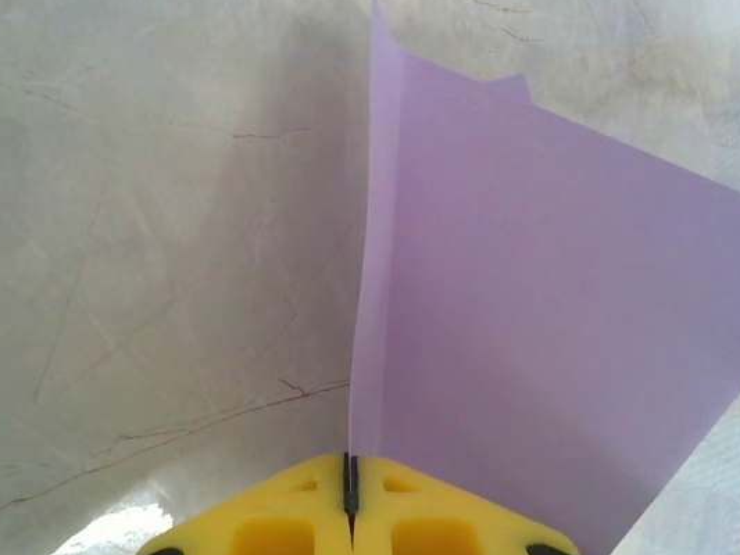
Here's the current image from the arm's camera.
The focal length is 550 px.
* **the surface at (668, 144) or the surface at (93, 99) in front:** The surface at (93, 99)
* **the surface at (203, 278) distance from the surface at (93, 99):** 34 millimetres
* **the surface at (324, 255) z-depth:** 114 millimetres
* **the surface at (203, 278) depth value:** 98 millimetres
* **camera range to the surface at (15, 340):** 80 millimetres
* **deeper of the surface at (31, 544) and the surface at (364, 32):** The surface at (364, 32)
